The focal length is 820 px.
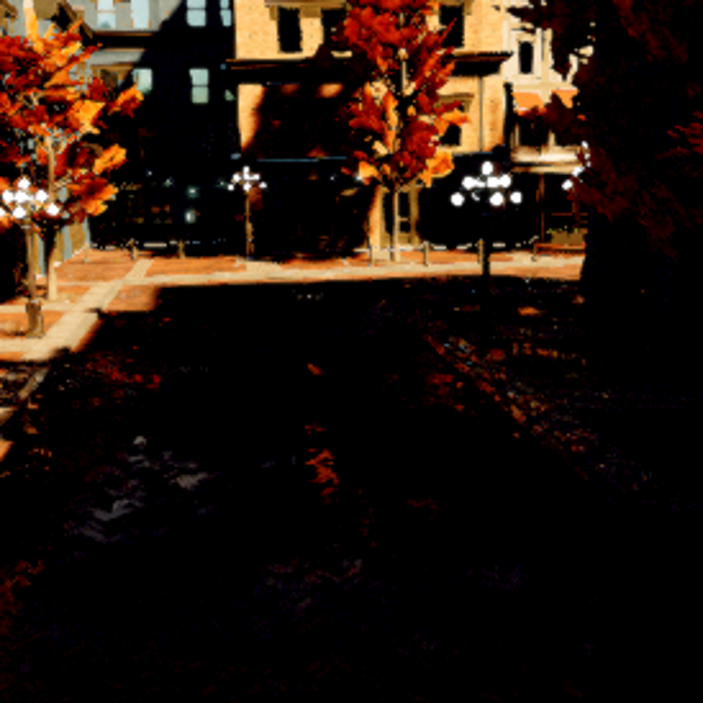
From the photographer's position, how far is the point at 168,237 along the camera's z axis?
1789 inches

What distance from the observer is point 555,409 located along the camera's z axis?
1305 centimetres

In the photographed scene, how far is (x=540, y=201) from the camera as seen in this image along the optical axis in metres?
36.4

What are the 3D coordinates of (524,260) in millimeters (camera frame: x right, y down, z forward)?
(6175, -3484, 30686)

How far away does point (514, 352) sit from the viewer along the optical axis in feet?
54.9

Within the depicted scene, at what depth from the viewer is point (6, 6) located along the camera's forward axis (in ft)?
83.3

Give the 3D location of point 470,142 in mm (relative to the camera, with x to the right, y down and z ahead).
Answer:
(4908, -9025, 35013)

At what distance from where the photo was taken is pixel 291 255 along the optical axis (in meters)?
34.0

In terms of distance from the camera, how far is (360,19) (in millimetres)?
27634

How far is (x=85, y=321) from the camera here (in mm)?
20392

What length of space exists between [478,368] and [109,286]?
1533 cm

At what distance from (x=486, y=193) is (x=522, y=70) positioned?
2007 centimetres

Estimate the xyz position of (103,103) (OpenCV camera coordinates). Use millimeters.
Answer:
(-7300, -7330, 22993)

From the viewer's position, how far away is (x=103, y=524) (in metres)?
9.30
